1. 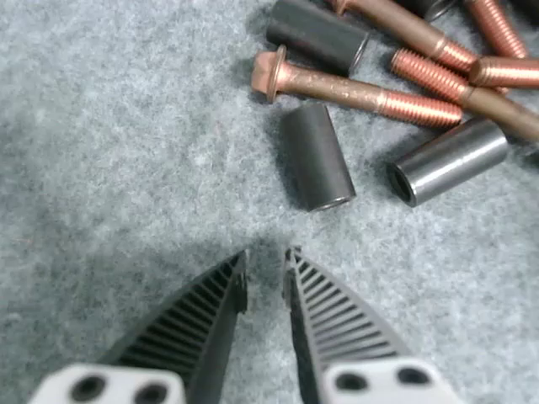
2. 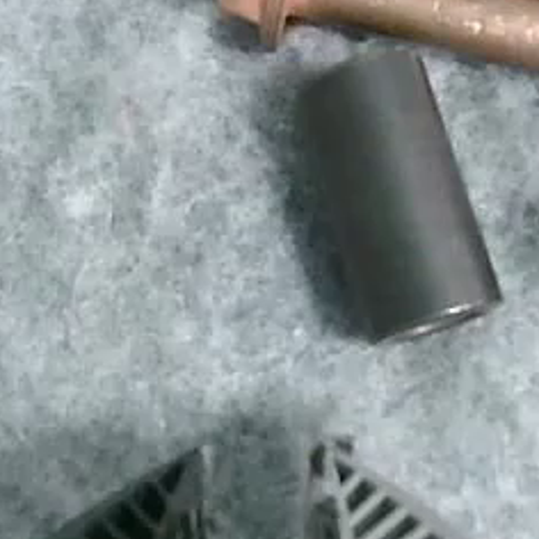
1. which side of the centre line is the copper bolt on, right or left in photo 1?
right
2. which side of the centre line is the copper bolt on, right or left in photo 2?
right
